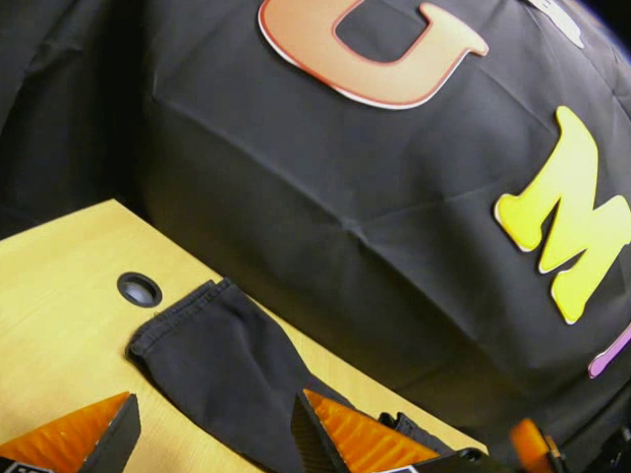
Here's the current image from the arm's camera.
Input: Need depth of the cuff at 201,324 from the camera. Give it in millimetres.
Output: 316 millimetres
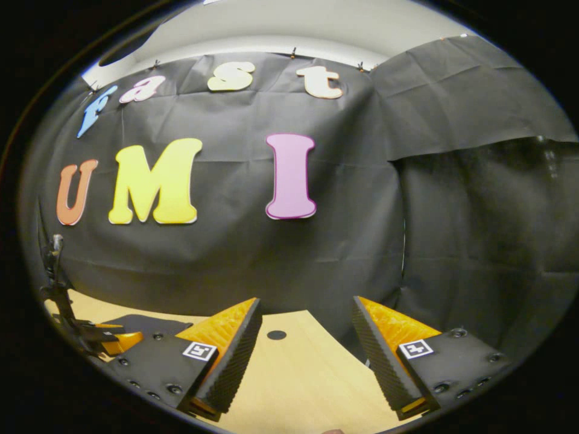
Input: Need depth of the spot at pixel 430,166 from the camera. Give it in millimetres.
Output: 564 millimetres
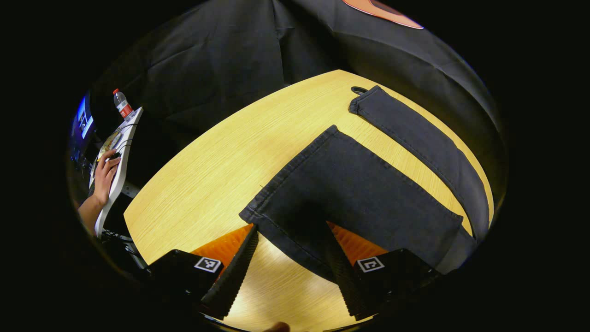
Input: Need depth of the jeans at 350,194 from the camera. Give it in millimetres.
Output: 164 millimetres
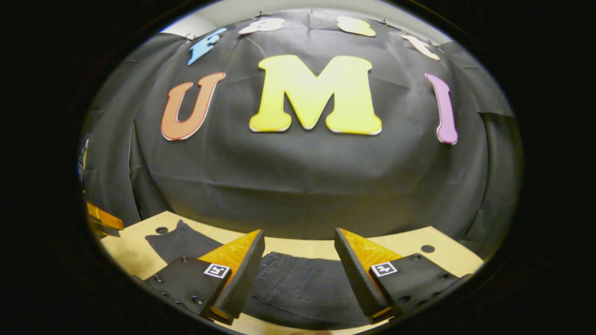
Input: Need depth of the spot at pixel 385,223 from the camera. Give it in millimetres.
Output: 417 millimetres
